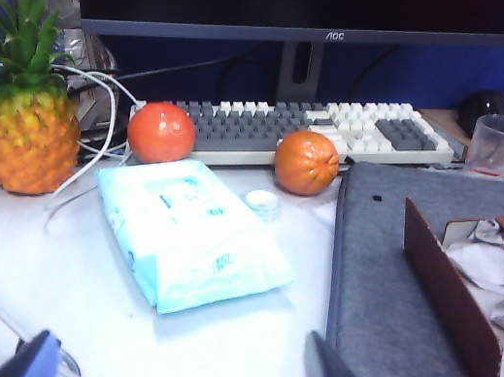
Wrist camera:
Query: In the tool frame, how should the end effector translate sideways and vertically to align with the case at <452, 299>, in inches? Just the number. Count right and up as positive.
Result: (6.6, -6.0)
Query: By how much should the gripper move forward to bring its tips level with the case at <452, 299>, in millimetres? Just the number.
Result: 158
